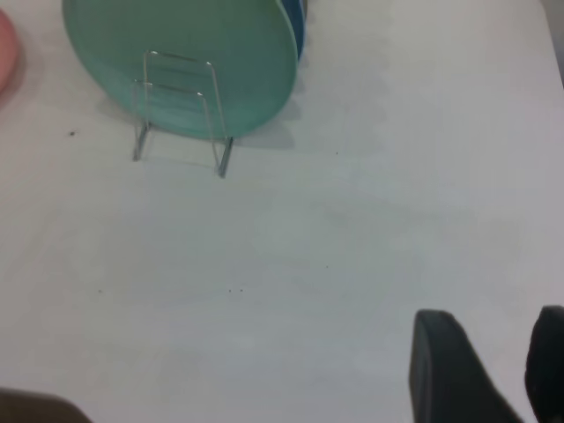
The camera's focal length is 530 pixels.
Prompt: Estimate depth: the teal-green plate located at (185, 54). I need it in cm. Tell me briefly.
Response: About 46.2 cm from the camera.

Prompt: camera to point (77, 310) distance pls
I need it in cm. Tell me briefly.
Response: 43.4 cm, roughly.

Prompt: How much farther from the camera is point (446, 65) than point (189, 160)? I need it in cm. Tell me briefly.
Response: Around 9.7 cm deeper.

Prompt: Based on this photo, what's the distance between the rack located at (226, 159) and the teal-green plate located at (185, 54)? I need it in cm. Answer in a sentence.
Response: They're about 10.8 cm apart.

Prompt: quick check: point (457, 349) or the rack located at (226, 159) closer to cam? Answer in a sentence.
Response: Pretty sure it's point (457, 349).

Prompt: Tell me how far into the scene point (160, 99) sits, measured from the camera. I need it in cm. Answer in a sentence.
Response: The camera is 50.4 cm from point (160, 99).

